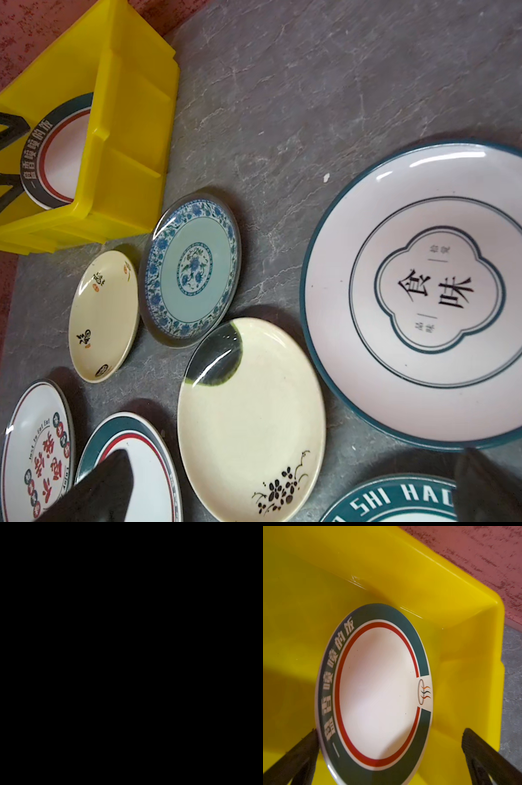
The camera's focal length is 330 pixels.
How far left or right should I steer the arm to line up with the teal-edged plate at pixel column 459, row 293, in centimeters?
The left-right offset of the teal-edged plate at pixel column 459, row 293 with respect to the end effector is 11.0 cm right.
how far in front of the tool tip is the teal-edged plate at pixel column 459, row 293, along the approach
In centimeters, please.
Ignoring sideways offset, the teal-edged plate at pixel column 459, row 293 is ahead of the fingertips along the tool axis by 12.2 cm.
